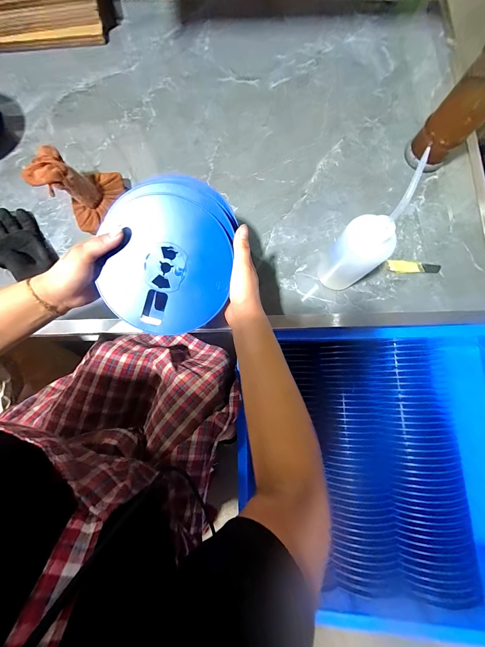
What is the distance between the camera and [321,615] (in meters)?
0.426

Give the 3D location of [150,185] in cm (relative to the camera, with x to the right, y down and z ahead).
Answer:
(-11.5, -17.2, 31.6)

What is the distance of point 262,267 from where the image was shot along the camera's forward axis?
0.482 metres

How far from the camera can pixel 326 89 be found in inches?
21.54

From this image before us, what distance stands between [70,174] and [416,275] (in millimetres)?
623

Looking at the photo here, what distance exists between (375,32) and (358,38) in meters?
0.049

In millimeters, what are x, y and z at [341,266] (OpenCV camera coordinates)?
(156, -90, 403)

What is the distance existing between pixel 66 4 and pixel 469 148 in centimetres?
87.1

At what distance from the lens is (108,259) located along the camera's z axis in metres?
0.321

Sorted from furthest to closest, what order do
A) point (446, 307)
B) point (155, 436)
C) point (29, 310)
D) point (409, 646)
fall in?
point (409, 646)
point (446, 307)
point (155, 436)
point (29, 310)

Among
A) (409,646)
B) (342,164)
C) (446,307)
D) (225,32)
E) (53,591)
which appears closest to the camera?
(53,591)

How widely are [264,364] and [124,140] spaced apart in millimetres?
543

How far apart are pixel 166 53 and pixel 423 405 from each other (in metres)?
0.993

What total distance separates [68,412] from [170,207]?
373mm

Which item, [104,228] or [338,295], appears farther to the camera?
[338,295]

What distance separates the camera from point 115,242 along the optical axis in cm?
29.8

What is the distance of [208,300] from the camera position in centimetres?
35.1

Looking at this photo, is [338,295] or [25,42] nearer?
[338,295]

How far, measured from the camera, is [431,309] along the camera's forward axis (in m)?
0.474

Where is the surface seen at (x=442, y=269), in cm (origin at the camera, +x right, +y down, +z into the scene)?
(38.5, -10.3, 48.9)

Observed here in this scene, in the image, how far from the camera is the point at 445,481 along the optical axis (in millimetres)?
576

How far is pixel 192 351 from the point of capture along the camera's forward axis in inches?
20.90

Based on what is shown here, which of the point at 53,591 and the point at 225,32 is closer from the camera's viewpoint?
the point at 53,591
